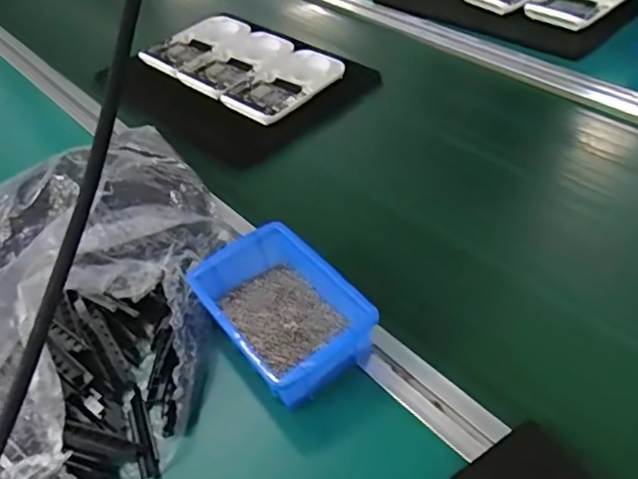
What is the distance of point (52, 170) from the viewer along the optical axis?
618mm

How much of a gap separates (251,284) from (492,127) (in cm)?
48.5

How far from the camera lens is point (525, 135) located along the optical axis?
33.13 inches

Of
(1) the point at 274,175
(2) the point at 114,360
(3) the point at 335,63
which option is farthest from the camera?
(3) the point at 335,63

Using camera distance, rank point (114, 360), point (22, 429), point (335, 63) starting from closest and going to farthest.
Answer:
1. point (22, 429)
2. point (114, 360)
3. point (335, 63)

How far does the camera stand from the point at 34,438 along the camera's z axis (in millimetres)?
440

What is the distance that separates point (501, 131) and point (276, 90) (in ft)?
1.078

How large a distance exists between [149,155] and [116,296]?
18.0cm

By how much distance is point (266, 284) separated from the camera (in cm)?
52.6

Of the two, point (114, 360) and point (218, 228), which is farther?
point (218, 228)

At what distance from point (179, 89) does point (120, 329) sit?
38.9cm

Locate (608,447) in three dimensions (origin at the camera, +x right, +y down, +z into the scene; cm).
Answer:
(20.2, 14.5, 41.1)

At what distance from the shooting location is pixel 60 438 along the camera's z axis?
436 mm

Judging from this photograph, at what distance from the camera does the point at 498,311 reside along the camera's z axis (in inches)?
29.96

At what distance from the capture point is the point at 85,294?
514mm

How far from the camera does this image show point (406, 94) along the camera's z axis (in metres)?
0.820

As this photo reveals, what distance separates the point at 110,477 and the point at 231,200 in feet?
1.035

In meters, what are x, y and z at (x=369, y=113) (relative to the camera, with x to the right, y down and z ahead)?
(0.069, -0.172, 0.806)

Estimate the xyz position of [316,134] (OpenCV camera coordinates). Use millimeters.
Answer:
(-3, -134, 748)

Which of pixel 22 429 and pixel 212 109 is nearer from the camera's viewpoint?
pixel 22 429

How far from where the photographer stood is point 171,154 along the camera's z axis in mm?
670

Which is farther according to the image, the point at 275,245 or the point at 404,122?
the point at 404,122

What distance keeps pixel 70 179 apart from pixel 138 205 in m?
0.110
